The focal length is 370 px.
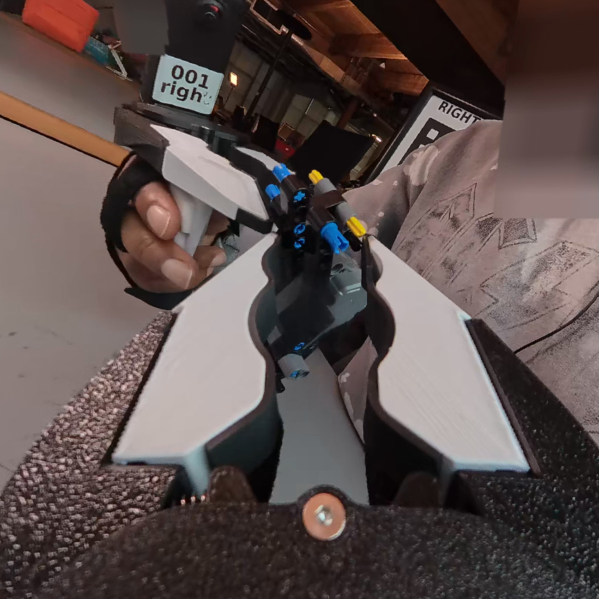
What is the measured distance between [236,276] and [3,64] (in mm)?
870

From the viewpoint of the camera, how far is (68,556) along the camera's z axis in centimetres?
5.6

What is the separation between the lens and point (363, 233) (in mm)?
132

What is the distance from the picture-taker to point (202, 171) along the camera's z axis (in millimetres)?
157

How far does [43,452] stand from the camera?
0.225 feet

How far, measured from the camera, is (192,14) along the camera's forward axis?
20.7 cm

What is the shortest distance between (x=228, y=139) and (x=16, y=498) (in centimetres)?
20.9

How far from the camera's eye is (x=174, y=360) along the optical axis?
84 mm

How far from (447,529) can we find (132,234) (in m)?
0.200

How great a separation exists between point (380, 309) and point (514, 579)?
0.063 m

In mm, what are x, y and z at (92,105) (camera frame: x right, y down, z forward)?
(-429, -408, 783)

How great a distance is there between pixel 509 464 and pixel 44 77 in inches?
39.37

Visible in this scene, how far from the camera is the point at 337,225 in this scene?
134mm

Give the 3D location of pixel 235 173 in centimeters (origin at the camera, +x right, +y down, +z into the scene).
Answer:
(-2.6, -5.4, 15.6)

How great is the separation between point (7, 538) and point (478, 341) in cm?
9.1

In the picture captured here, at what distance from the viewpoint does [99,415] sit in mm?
74

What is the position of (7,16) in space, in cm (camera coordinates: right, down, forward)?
(-151.3, -148.4, 195.5)

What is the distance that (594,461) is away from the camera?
61 mm

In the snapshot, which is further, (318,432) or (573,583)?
(318,432)
